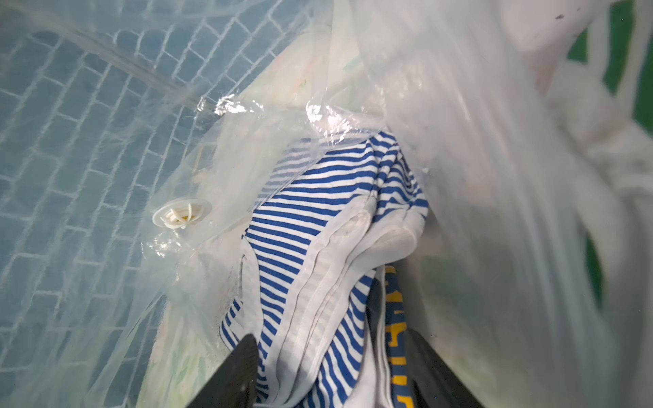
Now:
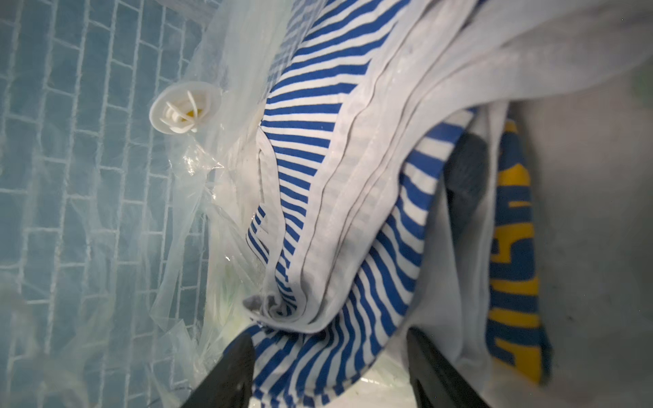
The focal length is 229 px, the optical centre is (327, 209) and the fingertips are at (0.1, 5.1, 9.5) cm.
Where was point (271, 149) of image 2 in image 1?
[254, 256]
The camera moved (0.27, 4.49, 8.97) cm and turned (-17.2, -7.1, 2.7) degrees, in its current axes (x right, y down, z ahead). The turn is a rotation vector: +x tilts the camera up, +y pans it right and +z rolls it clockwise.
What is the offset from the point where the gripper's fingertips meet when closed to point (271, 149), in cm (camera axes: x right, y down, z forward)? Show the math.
In image 1: (254, 256)
Lens distortion: small, but non-square pixels can throw off triangulation
Depth ~ 18.3 cm
Right of the camera ~ -4.5 cm
Down from the camera ~ -4.5 cm
From the fingertips = (right, down, depth) - fingertips = (-4.5, -4.5, 18.3) - (0.1, 5.1, 9.5) = (-4.6, -9.6, 8.8) cm
If I closed now, would that point be between the fingertips? no
